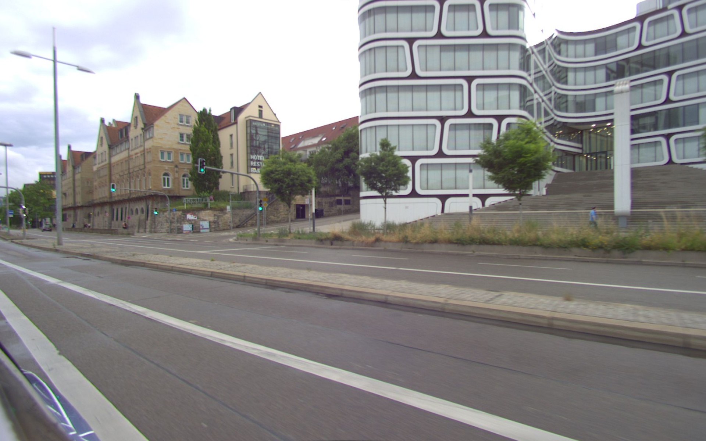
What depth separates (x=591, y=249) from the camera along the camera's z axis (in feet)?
47.8

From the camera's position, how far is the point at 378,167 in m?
21.9

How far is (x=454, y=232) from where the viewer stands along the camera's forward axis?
67.1 ft

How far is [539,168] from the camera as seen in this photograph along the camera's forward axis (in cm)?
1729

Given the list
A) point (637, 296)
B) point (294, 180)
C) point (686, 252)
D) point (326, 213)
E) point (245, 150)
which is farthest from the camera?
point (326, 213)

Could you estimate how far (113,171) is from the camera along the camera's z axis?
230 feet

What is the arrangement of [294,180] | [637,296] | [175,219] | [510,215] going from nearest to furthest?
[637,296] → [294,180] → [510,215] → [175,219]

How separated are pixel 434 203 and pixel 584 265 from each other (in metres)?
21.3

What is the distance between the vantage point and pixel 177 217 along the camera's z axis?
47.7m

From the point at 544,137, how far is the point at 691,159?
3707cm

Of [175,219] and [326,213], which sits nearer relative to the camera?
[175,219]

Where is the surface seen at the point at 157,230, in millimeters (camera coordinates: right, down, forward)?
(-27559, 1606, 53068)

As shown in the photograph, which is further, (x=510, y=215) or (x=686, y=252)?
(x=510, y=215)

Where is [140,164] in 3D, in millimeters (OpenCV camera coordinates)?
(-32855, -8489, 58188)

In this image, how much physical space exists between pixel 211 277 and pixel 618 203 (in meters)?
25.2

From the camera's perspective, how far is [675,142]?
42002mm

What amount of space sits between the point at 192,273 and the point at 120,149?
67684 millimetres

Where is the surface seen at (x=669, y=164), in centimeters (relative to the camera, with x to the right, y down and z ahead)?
(3540, -587, 4029)

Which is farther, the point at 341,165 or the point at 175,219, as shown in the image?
the point at 341,165

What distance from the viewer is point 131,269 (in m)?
12.7

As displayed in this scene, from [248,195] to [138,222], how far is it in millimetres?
19067

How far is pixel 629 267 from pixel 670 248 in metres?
3.03

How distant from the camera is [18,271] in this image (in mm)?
12676
